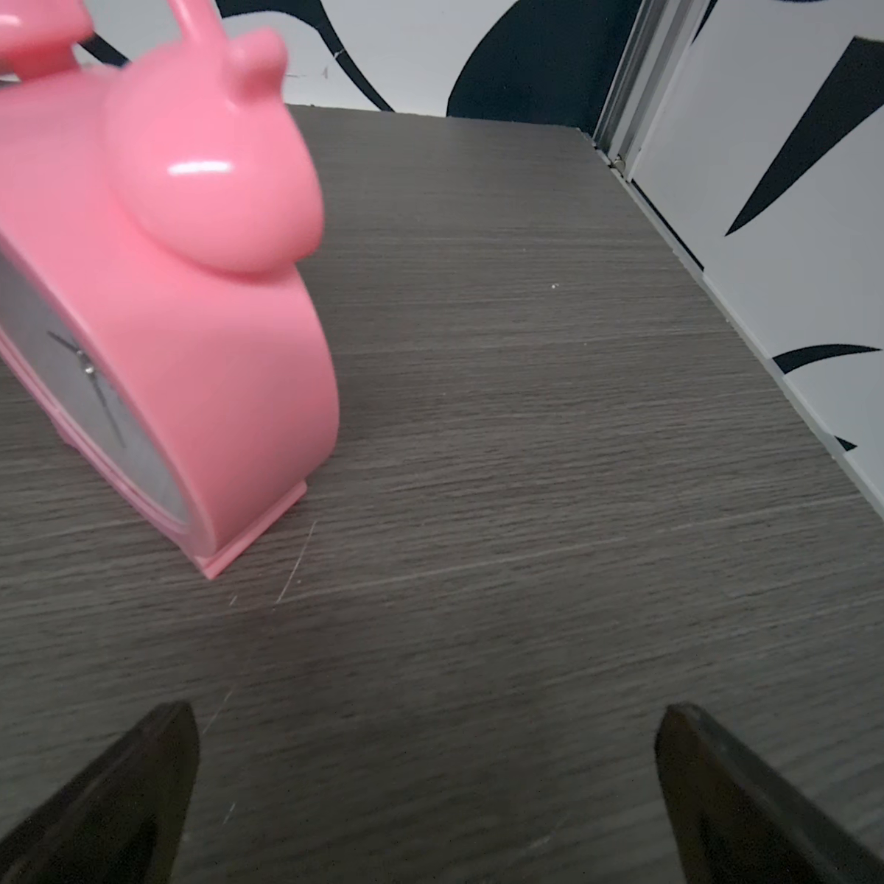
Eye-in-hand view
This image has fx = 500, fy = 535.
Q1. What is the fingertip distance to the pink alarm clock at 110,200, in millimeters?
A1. 109 mm

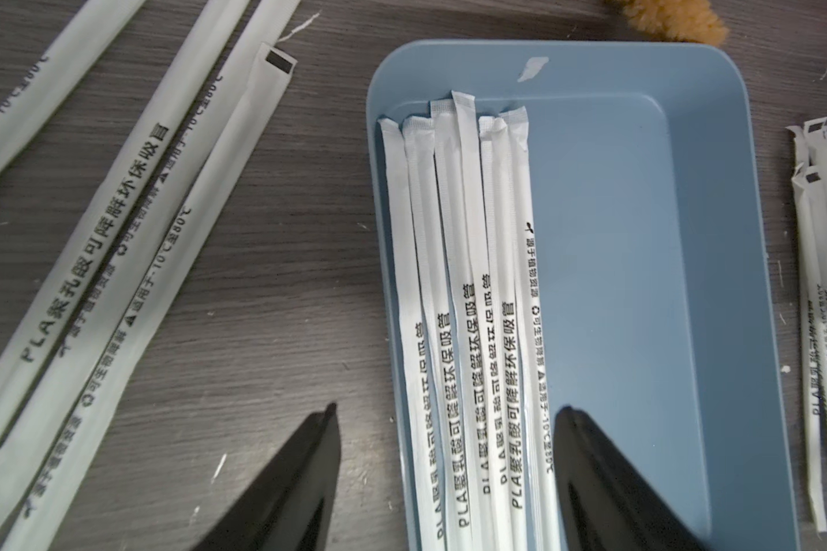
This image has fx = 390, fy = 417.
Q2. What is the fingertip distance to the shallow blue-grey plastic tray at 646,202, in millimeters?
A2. 175 mm

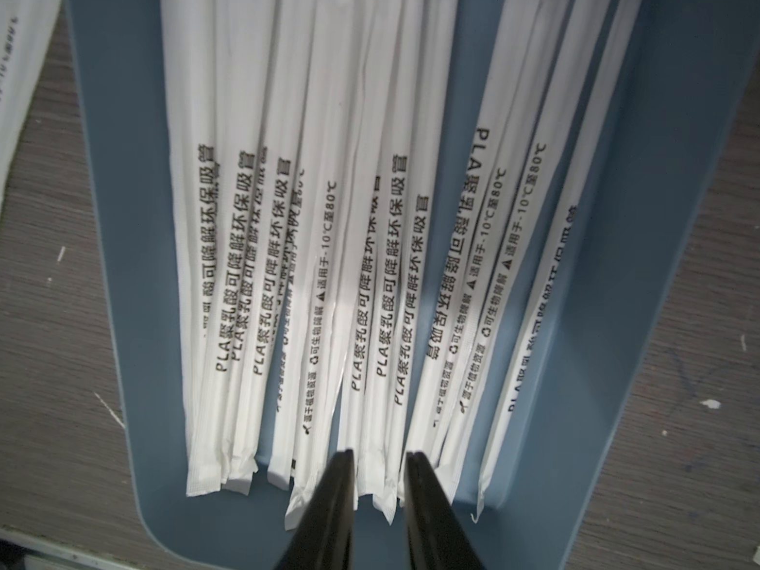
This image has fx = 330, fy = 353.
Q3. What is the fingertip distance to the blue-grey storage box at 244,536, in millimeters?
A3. 117 mm

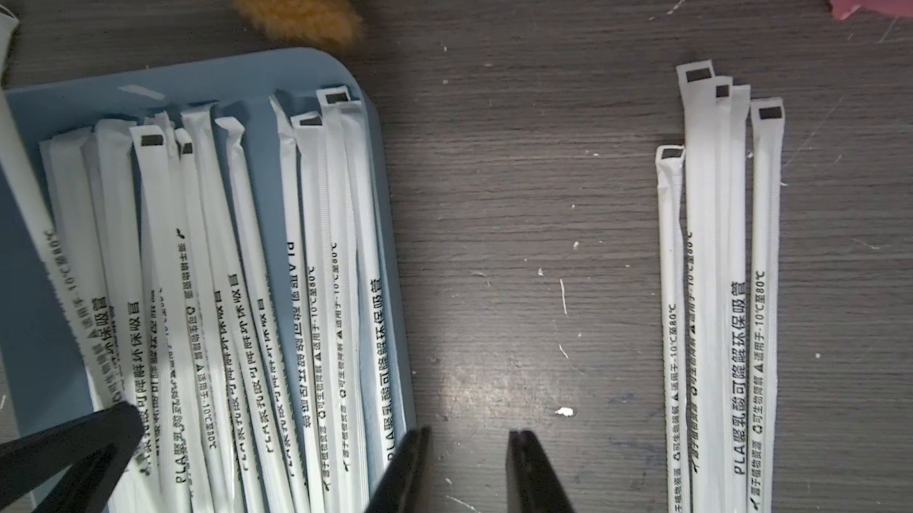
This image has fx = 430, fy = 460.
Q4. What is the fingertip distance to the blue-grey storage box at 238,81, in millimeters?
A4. 176 mm

